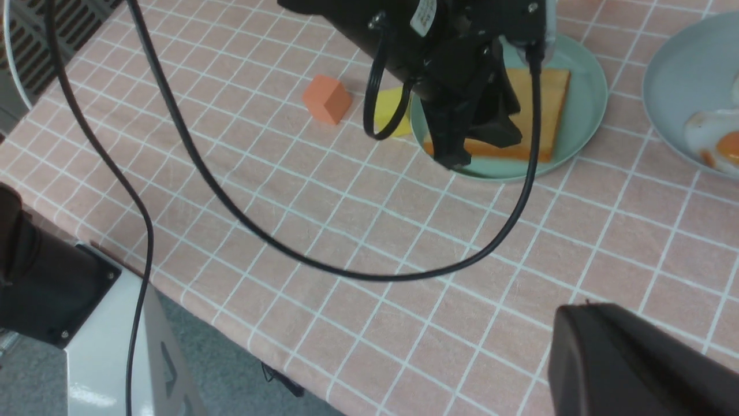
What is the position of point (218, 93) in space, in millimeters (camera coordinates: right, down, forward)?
(-206, -157, 666)

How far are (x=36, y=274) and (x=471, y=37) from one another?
437 millimetres

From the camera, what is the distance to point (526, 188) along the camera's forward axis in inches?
17.68

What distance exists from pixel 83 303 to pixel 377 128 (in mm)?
350

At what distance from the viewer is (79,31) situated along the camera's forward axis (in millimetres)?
1022

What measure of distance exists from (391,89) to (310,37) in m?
0.156

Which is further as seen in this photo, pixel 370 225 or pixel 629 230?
pixel 370 225

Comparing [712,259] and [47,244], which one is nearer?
[712,259]

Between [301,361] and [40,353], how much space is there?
55.51 inches

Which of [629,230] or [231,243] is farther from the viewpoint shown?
[231,243]

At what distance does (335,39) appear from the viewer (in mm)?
650

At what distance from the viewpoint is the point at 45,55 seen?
97.6cm

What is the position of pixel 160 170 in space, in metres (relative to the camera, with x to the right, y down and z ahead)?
(-0.265, -0.056, 0.631)

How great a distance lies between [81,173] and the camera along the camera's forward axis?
671 mm

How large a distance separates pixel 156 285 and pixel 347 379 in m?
0.244

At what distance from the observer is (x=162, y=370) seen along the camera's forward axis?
54.9 cm

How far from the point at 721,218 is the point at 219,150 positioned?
0.509 meters

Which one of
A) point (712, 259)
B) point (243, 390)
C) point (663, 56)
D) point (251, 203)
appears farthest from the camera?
point (243, 390)

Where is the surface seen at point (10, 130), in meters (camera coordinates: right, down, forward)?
(-0.696, -0.164, 0.985)

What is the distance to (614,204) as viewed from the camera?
448mm

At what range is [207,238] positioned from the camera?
0.560 meters

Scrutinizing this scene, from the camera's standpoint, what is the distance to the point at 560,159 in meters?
0.476

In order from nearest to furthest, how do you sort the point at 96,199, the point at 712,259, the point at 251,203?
the point at 712,259, the point at 251,203, the point at 96,199
